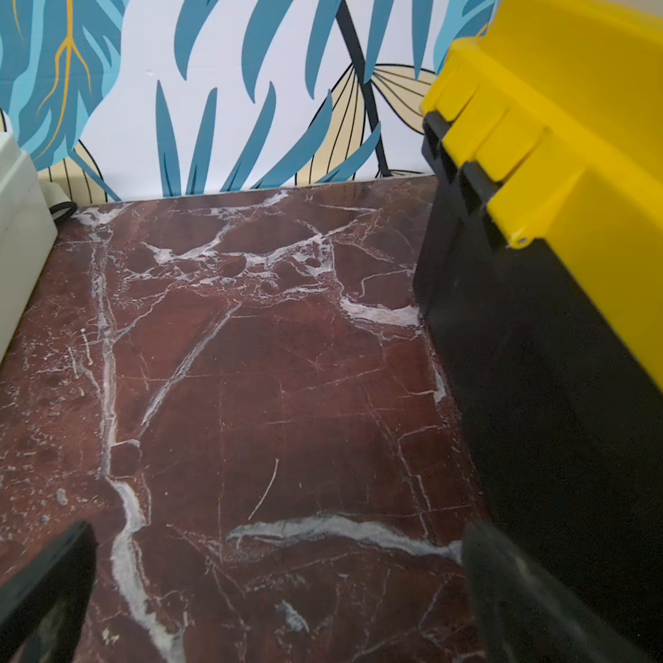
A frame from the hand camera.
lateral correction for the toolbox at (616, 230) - Right.
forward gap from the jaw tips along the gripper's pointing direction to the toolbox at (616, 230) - 4 cm.
